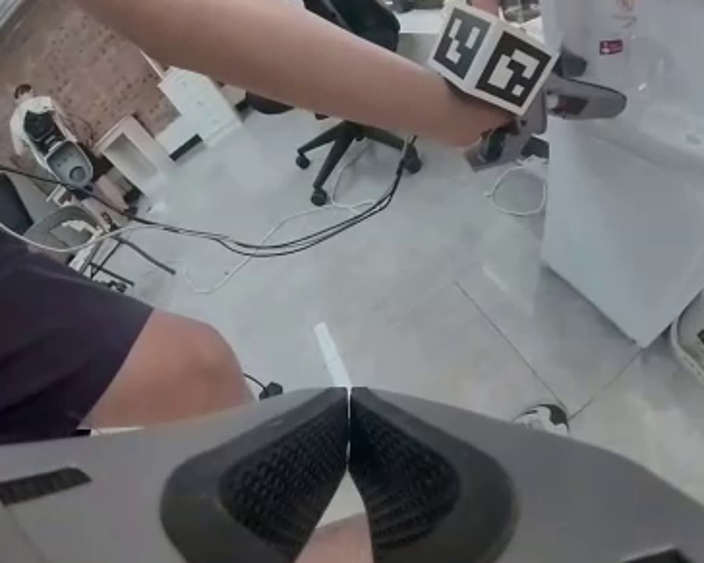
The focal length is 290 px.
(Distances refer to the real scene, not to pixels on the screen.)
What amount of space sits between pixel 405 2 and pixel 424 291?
150.9cm

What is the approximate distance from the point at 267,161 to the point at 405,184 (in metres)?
1.042

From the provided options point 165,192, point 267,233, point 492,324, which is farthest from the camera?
point 165,192

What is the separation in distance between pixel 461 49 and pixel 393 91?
7.1 cm

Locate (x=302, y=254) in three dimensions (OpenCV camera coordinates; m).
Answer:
(-0.179, -0.097, 1.047)

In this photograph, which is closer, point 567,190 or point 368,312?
point 567,190

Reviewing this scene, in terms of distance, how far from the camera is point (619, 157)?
281 millimetres

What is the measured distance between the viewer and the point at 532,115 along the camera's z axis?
220 mm

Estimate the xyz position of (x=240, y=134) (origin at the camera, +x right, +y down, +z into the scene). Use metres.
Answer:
(-1.009, -1.300, 2.326)

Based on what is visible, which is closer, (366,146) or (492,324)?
(492,324)

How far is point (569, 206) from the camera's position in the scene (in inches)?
17.05

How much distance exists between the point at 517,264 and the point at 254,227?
3.567 ft

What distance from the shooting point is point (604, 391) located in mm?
466

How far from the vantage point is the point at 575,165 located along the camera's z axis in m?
0.364

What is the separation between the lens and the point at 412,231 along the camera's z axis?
2.910 feet

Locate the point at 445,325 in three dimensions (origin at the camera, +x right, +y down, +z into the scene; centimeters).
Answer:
(22.6, 11.1, 69.3)

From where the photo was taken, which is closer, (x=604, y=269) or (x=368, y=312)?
(x=604, y=269)

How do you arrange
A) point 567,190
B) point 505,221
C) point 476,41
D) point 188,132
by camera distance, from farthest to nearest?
1. point 188,132
2. point 505,221
3. point 567,190
4. point 476,41

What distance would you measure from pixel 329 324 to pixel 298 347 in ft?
0.373

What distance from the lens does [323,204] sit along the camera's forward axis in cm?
115.7

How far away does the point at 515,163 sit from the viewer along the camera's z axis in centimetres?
83.4

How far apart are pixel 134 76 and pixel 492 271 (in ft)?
12.488

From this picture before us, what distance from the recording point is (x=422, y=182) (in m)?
0.979
